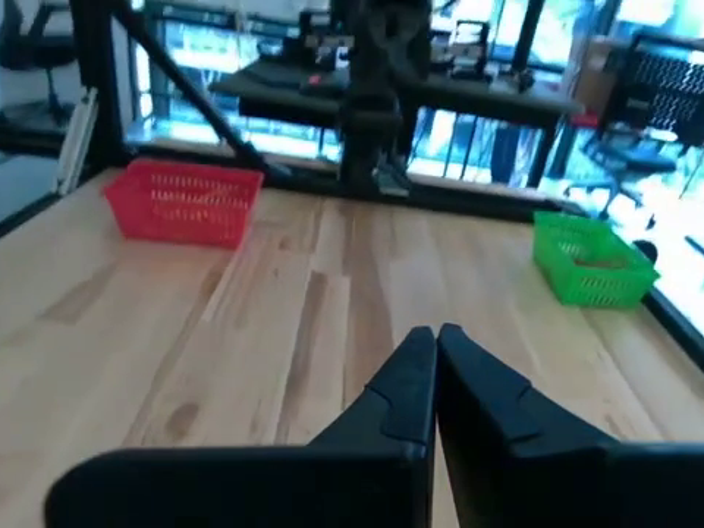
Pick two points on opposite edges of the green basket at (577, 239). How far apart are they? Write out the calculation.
Physical span ≈ 13.7 cm
Edge pixels: (534, 256), (652, 266)
Span in the image = √((652 - 534)² + (266 - 256)²) = 118 px
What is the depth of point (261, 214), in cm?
63.1
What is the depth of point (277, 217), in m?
0.631
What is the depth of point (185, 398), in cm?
34.5
